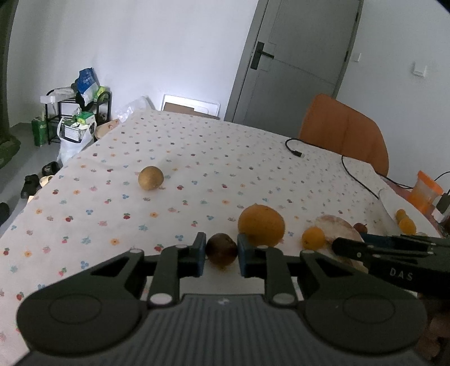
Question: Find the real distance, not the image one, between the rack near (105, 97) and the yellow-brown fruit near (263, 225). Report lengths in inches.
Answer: 70.6 inches

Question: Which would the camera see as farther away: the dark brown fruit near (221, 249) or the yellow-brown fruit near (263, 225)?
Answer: I think the yellow-brown fruit.

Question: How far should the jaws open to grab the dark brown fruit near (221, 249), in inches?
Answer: Probably around 0.9 inches.

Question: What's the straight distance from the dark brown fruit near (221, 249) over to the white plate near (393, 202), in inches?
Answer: About 15.2 inches.

